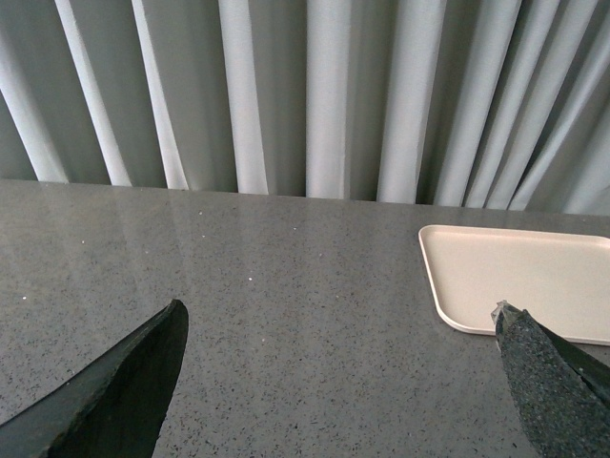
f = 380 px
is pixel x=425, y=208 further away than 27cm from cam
yep

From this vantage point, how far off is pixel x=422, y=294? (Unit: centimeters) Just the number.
46.8

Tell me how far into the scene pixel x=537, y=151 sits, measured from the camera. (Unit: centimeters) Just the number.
61.9

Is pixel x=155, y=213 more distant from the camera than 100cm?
nope

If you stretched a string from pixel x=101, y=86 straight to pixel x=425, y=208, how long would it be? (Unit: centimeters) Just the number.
57.9

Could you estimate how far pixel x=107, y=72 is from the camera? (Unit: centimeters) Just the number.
61.3

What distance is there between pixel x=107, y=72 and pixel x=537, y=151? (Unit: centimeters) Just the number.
71.3

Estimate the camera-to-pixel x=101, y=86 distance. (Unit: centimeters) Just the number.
61.4

